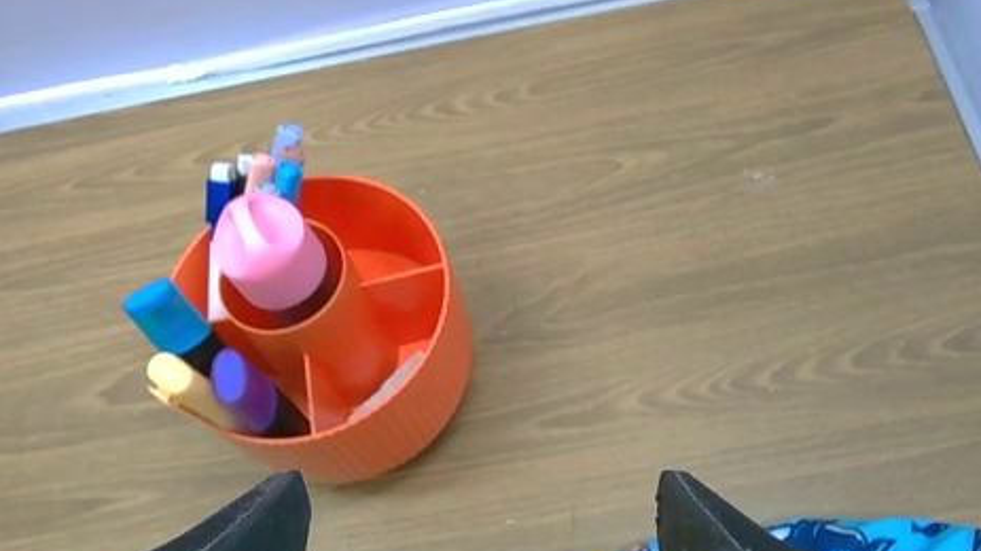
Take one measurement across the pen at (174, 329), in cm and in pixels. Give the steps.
Real size ≈ 2.6 cm
Endpoints: (155, 347), (196, 310)
Size in pixels = √((196 − 155)² + (347 − 310)²) = 55 px
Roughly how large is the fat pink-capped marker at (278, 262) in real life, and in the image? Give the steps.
Real size ≈ 5.1 cm
Endpoints: (227, 204), (308, 296)
Size in pixels = √((308 − 227)² + (296 − 204)²) = 123 px
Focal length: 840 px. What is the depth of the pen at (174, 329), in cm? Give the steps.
Distance from the camera = focal length × real size ÷ size in pixels = 840 × 2.6 ÷ 55 = 39.7 cm
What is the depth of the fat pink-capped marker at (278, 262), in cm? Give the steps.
Distance from the camera = focal length × real size ÷ size in pixels = 840 × 5.1 ÷ 123 = 34.8 cm
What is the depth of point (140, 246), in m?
0.560
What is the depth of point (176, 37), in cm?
60.9
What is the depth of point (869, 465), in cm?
43.1
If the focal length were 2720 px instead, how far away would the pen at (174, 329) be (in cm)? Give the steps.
Distance from the camera = focal length × real size ÷ size in pixels = 2720 × 2.6 ÷ 55 = 128.6 cm
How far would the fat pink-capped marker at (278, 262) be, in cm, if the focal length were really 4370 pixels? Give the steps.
Distance from the camera = focal length × real size ÷ size in pixels = 4370 × 5.1 ÷ 123 = 181.2 cm
